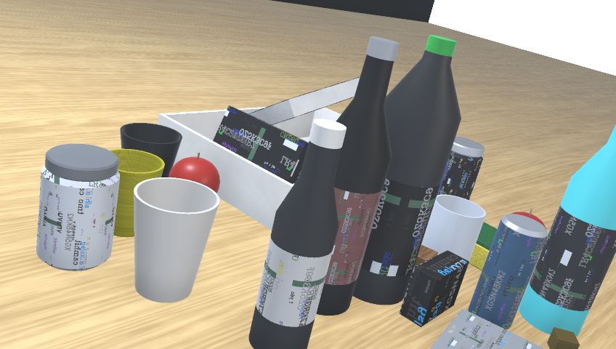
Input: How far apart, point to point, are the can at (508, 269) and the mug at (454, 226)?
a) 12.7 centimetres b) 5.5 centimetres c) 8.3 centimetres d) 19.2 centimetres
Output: a
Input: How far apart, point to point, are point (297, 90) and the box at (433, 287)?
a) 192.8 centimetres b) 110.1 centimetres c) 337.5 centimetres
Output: b
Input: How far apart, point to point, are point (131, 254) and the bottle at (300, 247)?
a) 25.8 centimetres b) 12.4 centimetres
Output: a
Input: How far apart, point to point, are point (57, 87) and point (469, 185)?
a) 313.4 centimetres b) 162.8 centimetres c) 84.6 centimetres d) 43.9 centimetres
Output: c
